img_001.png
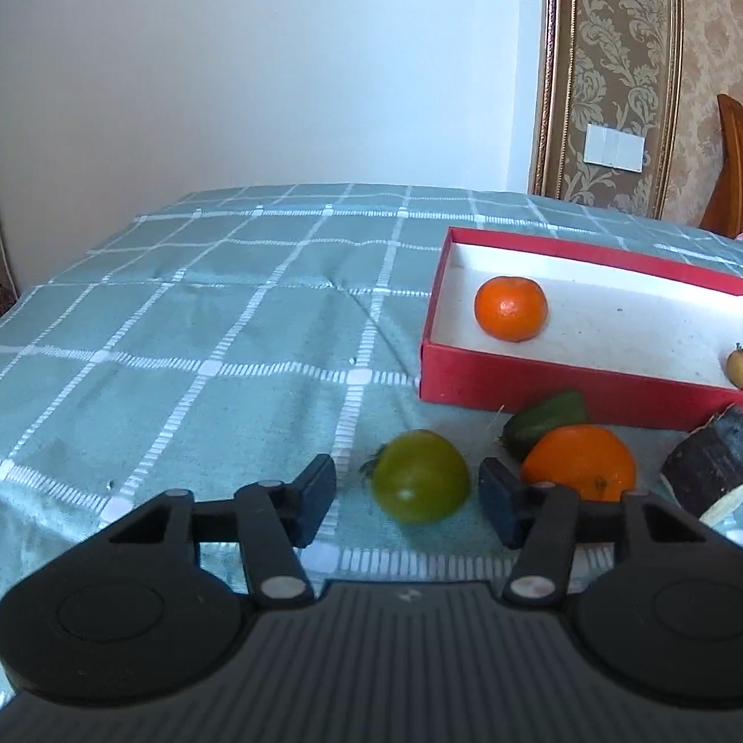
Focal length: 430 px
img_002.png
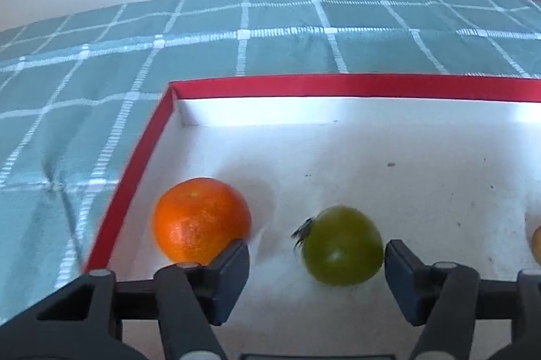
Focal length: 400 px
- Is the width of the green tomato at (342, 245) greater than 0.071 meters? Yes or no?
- No.
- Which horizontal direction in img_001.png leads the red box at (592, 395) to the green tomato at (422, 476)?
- Left.
